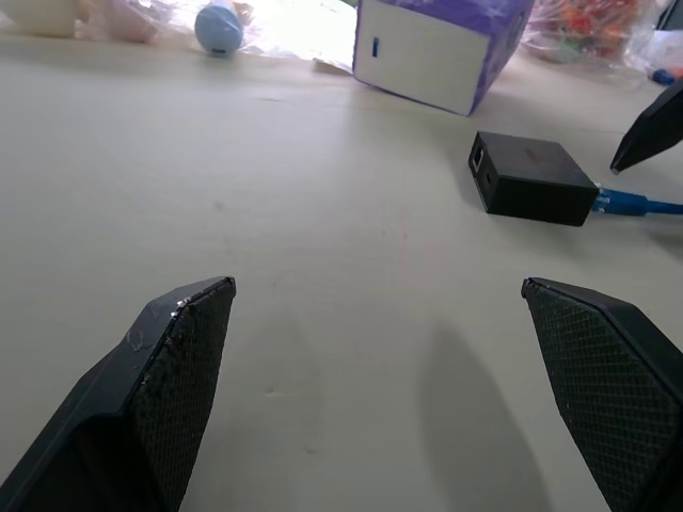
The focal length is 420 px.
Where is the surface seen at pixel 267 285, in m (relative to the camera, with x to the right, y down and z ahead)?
(-0.024, 0.008, 0.135)

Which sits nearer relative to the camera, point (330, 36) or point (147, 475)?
point (147, 475)

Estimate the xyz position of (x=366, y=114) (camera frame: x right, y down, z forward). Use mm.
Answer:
(15, -92, 267)

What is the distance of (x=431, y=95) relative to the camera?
0.939 feet

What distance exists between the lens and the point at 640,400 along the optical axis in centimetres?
6.2

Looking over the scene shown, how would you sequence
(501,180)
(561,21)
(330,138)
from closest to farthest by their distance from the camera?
1. (501,180)
2. (330,138)
3. (561,21)

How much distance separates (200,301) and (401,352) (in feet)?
0.209

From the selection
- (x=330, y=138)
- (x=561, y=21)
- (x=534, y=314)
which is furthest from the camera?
(x=561, y=21)

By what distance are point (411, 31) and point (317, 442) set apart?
0.251 meters

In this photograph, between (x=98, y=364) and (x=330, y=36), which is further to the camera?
(x=330, y=36)

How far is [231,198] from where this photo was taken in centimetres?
16.9

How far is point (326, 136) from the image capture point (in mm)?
231

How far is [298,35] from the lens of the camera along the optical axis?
32.9cm

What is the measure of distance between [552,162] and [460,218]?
5.9cm

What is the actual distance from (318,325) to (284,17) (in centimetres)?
29.0

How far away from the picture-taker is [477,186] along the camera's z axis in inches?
8.31

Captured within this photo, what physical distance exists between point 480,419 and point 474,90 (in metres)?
0.230

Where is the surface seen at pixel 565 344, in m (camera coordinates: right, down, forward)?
(0.045, 0.017, 0.084)

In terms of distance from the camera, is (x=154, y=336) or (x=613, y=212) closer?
(x=154, y=336)

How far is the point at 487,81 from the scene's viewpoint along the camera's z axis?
0.278 m

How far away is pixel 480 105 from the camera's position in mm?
318

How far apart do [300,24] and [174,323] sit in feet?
1.072

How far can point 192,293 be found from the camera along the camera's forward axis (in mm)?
82
